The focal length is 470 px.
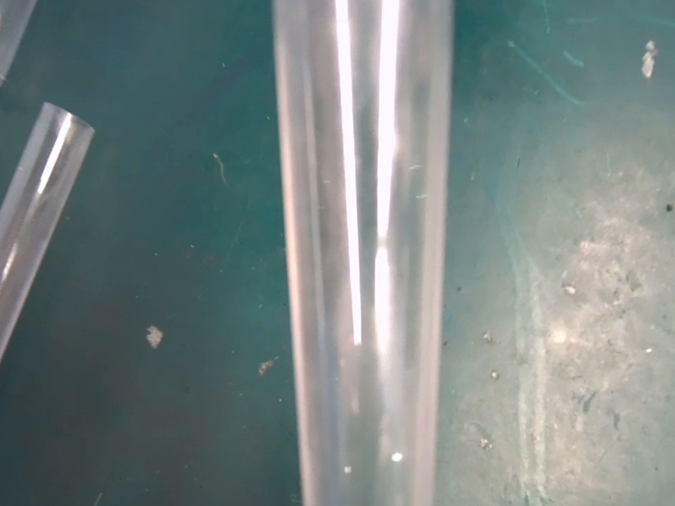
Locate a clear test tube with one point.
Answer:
[365, 264]

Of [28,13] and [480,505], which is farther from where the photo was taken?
[28,13]

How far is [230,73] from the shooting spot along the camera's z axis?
16.7cm

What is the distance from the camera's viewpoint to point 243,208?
15.9 cm

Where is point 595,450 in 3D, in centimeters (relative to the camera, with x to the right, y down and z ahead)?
(8.4, 6.0, 14.0)

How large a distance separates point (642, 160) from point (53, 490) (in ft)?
0.71

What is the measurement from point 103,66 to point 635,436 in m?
0.21

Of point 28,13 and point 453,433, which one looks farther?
point 28,13

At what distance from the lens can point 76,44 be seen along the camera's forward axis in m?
0.17

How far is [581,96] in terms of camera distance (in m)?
0.16

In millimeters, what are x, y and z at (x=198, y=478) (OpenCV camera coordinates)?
(-45, 69, 147)

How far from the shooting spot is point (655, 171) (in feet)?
0.50

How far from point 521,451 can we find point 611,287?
5.8 cm

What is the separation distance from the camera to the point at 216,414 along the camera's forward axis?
0.15 m

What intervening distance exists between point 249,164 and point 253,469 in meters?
0.09

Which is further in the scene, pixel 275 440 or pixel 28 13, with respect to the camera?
pixel 28 13

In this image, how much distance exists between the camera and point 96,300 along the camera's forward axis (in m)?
0.16

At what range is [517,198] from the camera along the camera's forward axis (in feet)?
0.51
